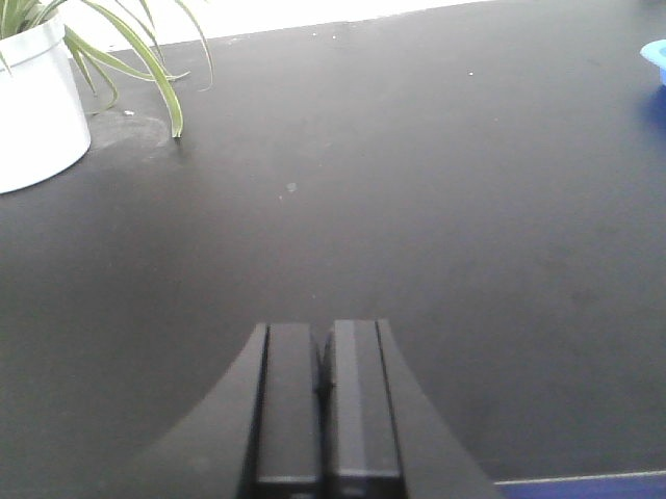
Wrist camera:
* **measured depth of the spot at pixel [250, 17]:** 0.835 meters
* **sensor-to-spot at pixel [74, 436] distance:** 0.260 meters
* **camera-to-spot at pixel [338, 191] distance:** 0.414 meters
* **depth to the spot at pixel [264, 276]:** 0.343 meters
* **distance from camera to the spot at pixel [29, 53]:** 0.449 meters
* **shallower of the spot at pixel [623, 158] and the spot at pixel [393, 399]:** the spot at pixel [393, 399]
